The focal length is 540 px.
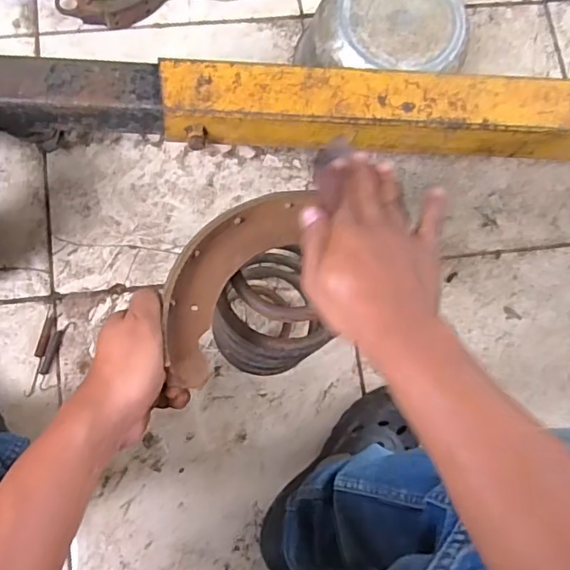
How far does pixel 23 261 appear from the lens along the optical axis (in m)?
0.700

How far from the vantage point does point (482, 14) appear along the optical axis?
905mm

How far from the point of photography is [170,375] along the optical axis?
35.4cm

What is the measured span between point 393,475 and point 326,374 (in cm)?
24.3

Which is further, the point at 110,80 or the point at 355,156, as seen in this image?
the point at 110,80

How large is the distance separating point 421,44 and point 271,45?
229 mm

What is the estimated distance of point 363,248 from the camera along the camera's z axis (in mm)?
387

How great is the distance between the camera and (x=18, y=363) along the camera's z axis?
0.665m

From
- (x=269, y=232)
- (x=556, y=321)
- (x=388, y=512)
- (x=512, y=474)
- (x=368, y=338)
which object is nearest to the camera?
(x=512, y=474)

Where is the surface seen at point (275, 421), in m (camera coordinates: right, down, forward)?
(-0.015, 0.183, 0.717)

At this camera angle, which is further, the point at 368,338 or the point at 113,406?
the point at 368,338

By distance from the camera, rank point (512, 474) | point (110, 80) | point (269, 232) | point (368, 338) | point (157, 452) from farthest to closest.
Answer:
1. point (157, 452)
2. point (110, 80)
3. point (269, 232)
4. point (368, 338)
5. point (512, 474)

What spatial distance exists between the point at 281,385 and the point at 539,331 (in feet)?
1.234

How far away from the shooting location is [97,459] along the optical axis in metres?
0.317

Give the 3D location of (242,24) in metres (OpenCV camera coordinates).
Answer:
(-0.069, -0.398, 0.831)

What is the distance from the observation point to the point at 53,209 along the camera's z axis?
0.717 metres

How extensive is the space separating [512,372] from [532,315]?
0.307ft

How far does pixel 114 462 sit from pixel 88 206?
34.9cm

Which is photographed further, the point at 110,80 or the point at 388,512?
the point at 110,80

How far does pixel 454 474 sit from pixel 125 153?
61.7 cm

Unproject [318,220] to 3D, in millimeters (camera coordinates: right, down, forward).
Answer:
(23, -48, 407)

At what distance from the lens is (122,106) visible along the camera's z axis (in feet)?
1.969

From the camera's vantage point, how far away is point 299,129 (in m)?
0.639
